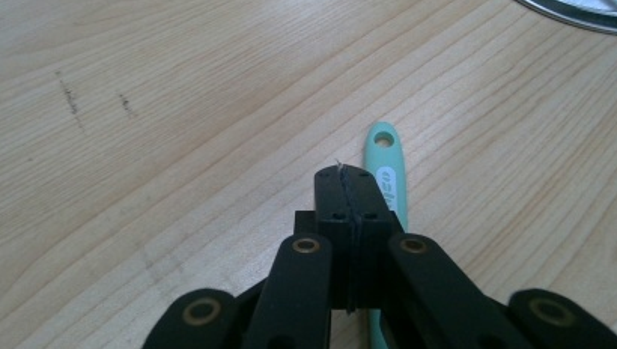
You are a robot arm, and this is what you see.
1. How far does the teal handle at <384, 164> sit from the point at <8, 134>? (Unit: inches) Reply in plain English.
The teal handle at <384, 164> lies at a distance from the point at <8, 134> of about 6.4 in.
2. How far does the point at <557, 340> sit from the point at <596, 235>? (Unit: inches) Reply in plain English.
The point at <557, 340> lies at a distance from the point at <596, 235> of about 3.6 in.
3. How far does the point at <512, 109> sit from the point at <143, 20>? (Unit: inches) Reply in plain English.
The point at <512, 109> lies at a distance from the point at <143, 20> of about 7.1 in.
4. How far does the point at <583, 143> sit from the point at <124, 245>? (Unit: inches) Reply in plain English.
The point at <583, 143> lies at a distance from the point at <124, 245> of about 7.2 in.
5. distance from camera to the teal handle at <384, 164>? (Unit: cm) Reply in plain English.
The teal handle at <384, 164> sits 11.5 cm from the camera.
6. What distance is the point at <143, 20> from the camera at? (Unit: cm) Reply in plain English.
The depth of the point at <143, 20> is 16.7 cm.
